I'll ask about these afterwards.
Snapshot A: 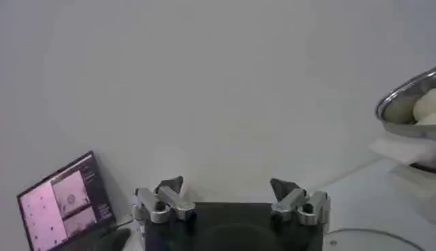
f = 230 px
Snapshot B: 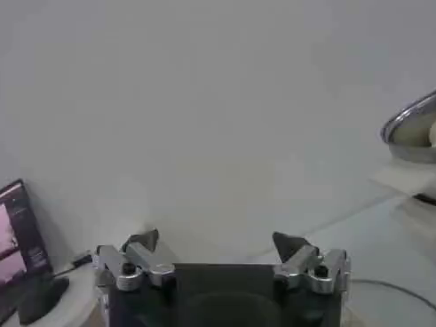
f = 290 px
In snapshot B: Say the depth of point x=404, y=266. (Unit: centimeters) 49.0 cm
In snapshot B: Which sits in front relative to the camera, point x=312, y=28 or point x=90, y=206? point x=312, y=28
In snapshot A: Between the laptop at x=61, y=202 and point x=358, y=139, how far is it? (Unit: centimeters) 100.0 cm
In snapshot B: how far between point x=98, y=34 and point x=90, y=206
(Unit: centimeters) 42.6 cm
